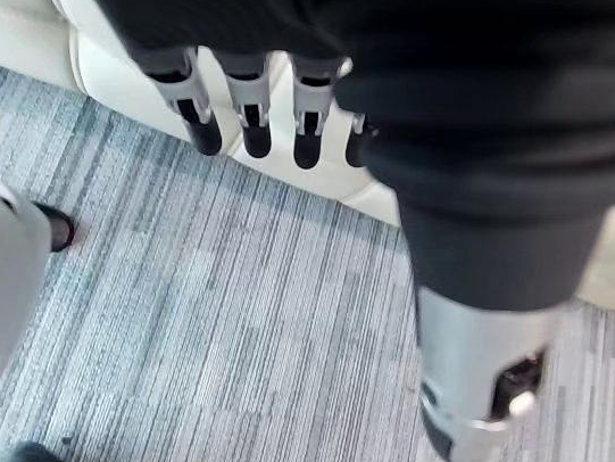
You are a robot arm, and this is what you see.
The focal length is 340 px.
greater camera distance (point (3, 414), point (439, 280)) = point (3, 414)
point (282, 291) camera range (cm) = 60.0
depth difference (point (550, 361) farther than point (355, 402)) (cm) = 18.0
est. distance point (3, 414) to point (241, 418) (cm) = 32.5
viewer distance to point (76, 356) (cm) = 49.4
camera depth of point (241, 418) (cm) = 56.1
